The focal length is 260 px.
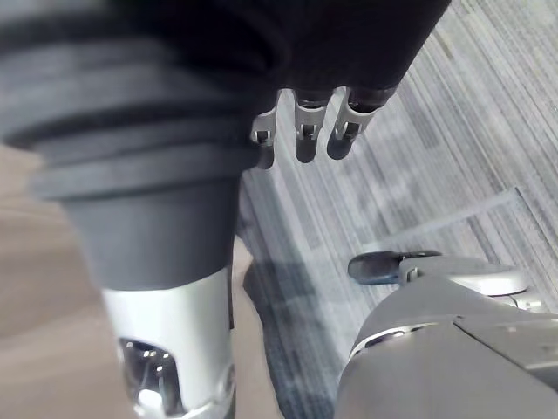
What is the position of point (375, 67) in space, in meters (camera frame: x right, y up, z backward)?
(0.034, 0.049, -0.085)

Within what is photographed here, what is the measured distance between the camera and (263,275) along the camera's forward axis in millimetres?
655

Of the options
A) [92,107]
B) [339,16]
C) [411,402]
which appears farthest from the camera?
[411,402]

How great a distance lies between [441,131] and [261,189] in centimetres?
41.6

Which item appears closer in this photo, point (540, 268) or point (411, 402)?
point (411, 402)

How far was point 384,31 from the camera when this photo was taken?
0.071 meters

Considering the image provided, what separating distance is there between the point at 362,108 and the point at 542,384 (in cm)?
13.2

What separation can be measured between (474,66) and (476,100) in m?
0.075

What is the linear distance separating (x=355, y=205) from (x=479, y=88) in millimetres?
339

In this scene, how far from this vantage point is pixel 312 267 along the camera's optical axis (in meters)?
0.616

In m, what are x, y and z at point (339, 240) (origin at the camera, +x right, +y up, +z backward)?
(0.156, -0.049, -0.602)

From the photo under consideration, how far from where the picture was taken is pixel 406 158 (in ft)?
1.875

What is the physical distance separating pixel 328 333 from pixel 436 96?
0.561m

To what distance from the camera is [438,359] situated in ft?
0.358

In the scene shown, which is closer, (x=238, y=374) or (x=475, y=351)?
(x=475, y=351)

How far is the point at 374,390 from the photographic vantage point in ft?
0.308

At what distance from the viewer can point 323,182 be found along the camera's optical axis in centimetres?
63.2

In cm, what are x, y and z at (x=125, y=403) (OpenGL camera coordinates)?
(-10.4, -13.2, -18.8)

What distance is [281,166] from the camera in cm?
67.5

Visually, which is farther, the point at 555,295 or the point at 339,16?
the point at 555,295

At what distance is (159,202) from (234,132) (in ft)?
0.065

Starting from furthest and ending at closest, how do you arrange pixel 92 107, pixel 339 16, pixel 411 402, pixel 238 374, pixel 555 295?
pixel 555 295
pixel 238 374
pixel 411 402
pixel 339 16
pixel 92 107

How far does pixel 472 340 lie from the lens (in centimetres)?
11.5
